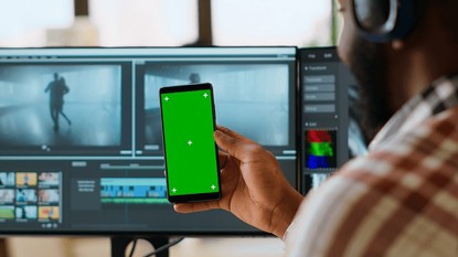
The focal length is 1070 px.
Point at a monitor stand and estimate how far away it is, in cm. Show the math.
Pixel: (127, 241)
Opposite edges: (112, 247), (168, 248)
Size in the image = sqrt((168 - 112)^2 + (248 - 247)^2) = 56 px
Physical size ≈ 9.6 cm
Depth = focal length * physical size / size in the image = 1070 * 9.6 / 56 = 183.4 cm
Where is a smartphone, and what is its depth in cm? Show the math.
Pixel: (190, 142)
Opposite edges: (185, 85), (194, 201)
Size in the image = sqrt((194 - 185)^2 + (201 - 85)^2) = 116 px
Physical size ≈ 18.1 cm
Depth = focal length * physical size / size in the image = 1070 * 18.1 / 116 = 167.0 cm
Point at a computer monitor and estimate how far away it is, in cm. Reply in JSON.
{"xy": [112, 135], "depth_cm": 180.6}
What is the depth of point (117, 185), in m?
1.80
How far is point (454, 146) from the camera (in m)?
1.09
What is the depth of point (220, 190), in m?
1.67
